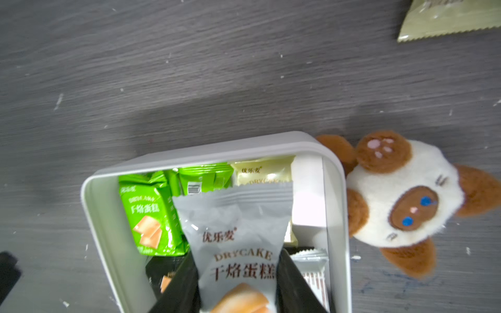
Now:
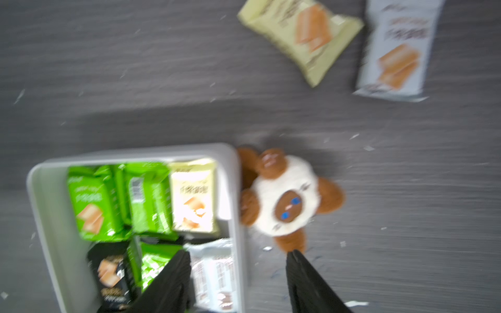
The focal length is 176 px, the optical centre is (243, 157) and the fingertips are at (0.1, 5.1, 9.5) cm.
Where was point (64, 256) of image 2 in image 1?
[123, 272]
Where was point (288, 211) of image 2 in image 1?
[413, 214]
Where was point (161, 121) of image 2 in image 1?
[216, 112]
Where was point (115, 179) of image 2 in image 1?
[170, 185]
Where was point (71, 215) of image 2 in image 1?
[127, 229]
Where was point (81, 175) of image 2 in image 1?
[133, 184]
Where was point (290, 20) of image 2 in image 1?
out of view
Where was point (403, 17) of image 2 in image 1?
out of view
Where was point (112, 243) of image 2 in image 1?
[172, 257]
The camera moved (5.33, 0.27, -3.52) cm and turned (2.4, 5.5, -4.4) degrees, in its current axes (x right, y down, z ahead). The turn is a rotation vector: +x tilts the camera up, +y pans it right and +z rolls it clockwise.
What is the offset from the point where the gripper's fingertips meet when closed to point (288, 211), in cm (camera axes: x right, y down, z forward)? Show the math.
Match in image 1: (413, 214)
Lens distortion: small
Without the rotation = (413, 214) rotated by (-2.4, -5.5, 4.4) degrees = (381, 229)
Disparity in x = 381 − 288 = 93 px
Pixels from centre = 381 − 243 = 138 px
Depth = (focal length × move right − pixels from centre × move ahead) / disparity = (176 × 5.33 − 138 × (-3.52)) / 93 = (938.08 − (-485.76)) / 93 = 1423.84 / 93 = 15.3 cm
Right of the camera ≈ 3.9 cm
Down from the camera ≈ 4.4 cm
From the fingertips = (right, down, depth) − fingertips = (3.9, 4.4, 15.3) − (0.1, 5.1, 9.5) = (3.8, -0.7, 5.8) cm
If I closed now, would that point be between the fingertips? no
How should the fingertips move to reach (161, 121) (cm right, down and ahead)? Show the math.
Match in image 1: (216, 112)
Lens distortion: small
Without the rotation = (216, 112) rotated by (-2.4, -5.5, 4.4) degrees = (202, 116)
Disparity in x = 202 − 161 = 41 px
Pixels from centre = 202 − 243 = -41 px
Depth = (focal length × move right − pixels from centre × move ahead) / disparity = (176 × 5.33 − (-41) × (-3.52)) / 41 = (938.08 − 144.32) / 41 = 793.76 / 41 = 19.4 cm
Right of the camera ≈ -9.1 cm
Down from the camera ≈ -3.7 cm
From the fingertips = (right, down, depth) − fingertips = (-9.1, -3.7, 19.4) − (0.1, 5.1, 9.5) = (-9.2, -8.8, 9.9) cm
If I closed now, would that point be between the fingertips? no
